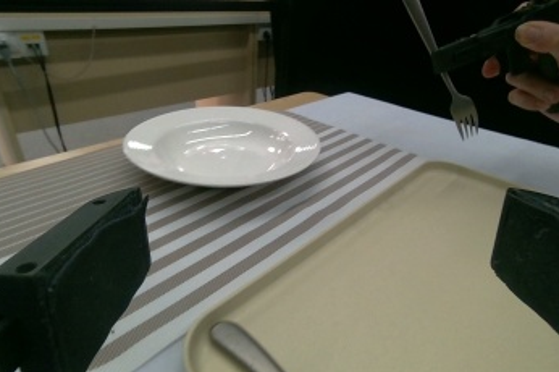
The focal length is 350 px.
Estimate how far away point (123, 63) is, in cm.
147.0
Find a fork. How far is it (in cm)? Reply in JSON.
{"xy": [462, 109], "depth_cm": 36.9}
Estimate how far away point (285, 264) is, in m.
0.258
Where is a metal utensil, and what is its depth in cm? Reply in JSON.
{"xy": [231, 335], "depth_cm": 20.6}
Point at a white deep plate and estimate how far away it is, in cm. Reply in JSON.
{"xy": [215, 146], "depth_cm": 43.6}
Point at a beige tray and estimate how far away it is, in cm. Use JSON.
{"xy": [386, 311], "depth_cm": 23.7}
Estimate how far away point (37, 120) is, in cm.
133.0
